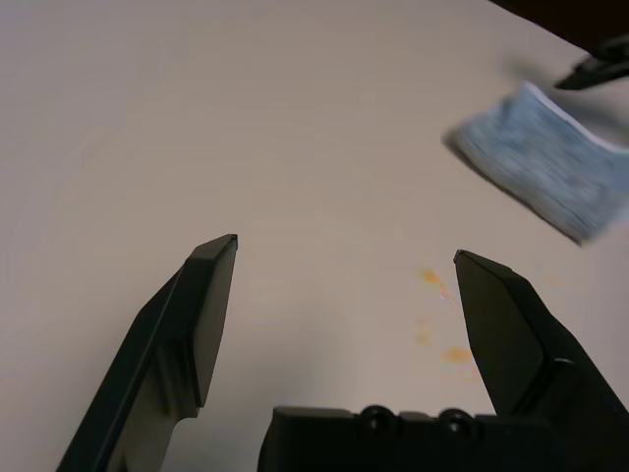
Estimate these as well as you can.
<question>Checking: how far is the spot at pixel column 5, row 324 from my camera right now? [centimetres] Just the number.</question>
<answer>22.6</answer>
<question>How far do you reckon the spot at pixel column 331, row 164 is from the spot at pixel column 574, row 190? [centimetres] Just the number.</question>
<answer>21.3</answer>
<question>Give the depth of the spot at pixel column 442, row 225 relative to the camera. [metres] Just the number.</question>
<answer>0.304</answer>
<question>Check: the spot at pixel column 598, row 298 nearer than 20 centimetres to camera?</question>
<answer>no</answer>
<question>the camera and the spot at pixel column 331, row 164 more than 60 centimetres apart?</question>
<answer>no</answer>
